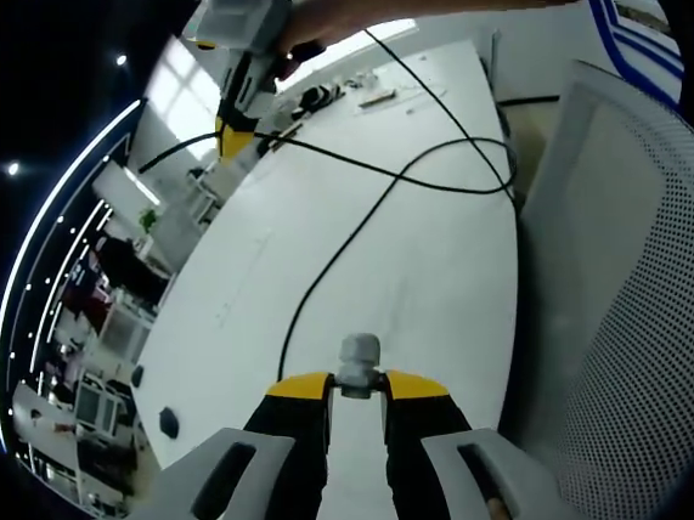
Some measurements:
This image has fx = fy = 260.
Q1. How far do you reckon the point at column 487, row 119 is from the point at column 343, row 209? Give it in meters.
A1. roughly 0.401 m

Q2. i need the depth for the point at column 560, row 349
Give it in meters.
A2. Its depth is about 0.182 m.

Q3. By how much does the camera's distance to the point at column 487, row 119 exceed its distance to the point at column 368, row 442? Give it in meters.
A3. Around 0.225 m deeper.

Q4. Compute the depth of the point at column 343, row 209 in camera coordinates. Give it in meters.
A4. 0.532 m or so.

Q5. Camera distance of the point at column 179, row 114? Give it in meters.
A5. Estimated at 2.801 m.

